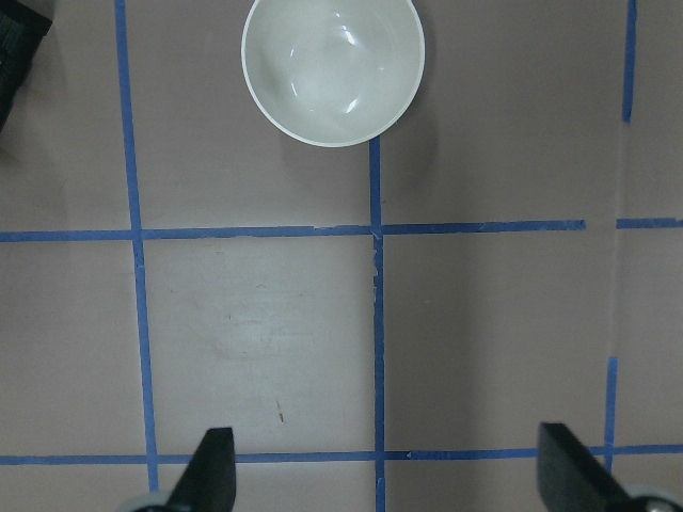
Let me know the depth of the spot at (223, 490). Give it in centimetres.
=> Its depth is about 13.3 centimetres.
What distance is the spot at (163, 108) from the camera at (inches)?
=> It's about 18.9 inches away.
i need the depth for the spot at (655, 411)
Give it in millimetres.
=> Estimated at 515 millimetres.
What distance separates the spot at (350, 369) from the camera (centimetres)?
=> Somewhere near 51.0 centimetres.
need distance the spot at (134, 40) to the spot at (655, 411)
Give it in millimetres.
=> The distance is about 643 millimetres.
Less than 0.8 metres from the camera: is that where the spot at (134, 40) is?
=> Yes
